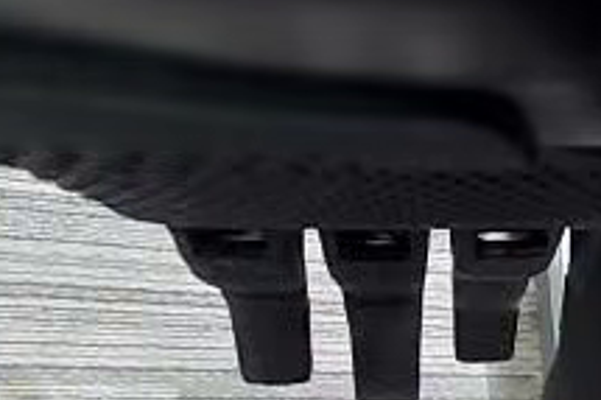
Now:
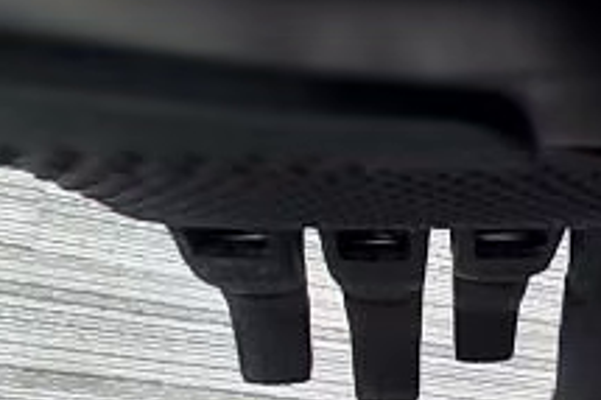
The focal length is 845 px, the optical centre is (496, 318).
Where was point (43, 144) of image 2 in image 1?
on the gripper
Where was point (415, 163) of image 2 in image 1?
on the gripper
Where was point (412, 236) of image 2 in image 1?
on the gripper
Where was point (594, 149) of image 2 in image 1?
on the gripper
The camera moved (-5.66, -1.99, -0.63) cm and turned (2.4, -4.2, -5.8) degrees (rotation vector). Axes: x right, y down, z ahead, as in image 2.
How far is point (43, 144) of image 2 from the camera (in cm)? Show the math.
In image 1: it moves with the camera, so can't triangulate
Depth ≈ 6.6 cm
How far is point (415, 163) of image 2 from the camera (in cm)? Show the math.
In image 1: it moves with the camera, so can't triangulate
Depth ≈ 7.3 cm
